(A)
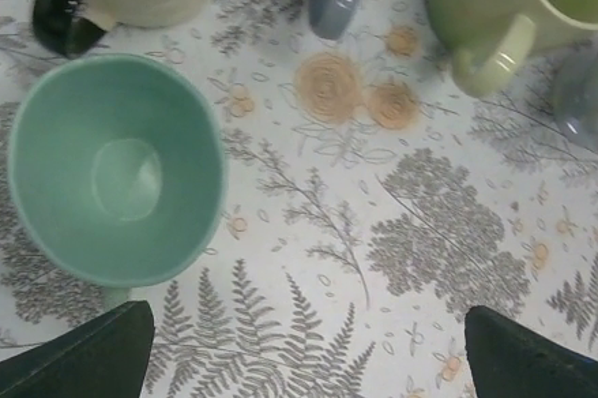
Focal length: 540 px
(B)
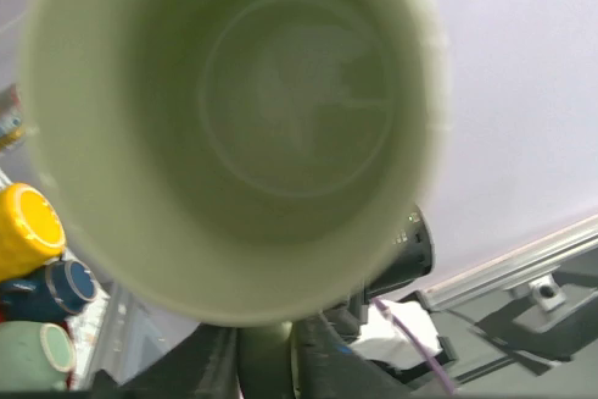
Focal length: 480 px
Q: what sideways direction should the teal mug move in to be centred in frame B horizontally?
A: right
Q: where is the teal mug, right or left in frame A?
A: left
